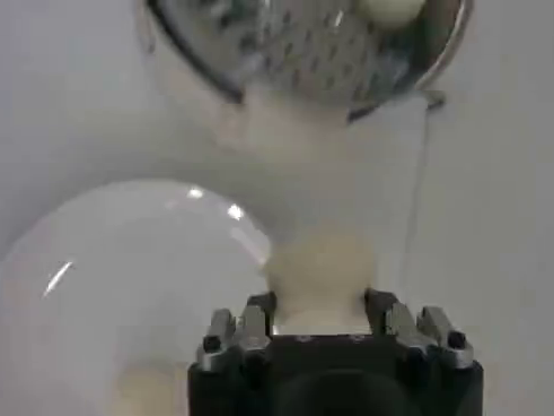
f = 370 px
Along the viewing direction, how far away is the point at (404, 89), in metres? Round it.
0.32 m
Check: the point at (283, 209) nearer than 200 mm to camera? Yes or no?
no
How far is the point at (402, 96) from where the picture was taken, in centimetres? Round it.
32 cm
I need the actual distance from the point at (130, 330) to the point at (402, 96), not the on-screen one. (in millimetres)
368 mm
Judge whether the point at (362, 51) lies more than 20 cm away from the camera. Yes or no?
yes
